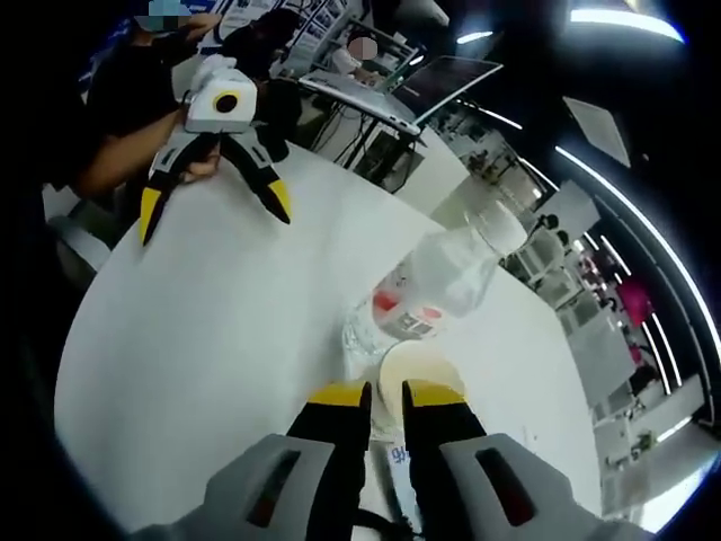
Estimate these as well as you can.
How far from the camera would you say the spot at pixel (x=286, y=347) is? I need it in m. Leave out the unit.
0.185
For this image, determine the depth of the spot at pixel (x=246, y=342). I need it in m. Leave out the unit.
0.166
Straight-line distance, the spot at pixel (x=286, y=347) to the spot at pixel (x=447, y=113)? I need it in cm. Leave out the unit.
568.2
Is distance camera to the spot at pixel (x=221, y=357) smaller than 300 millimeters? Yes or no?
Yes
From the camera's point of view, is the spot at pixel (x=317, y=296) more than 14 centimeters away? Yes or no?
Yes
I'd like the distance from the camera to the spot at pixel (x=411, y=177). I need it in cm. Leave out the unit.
183.1
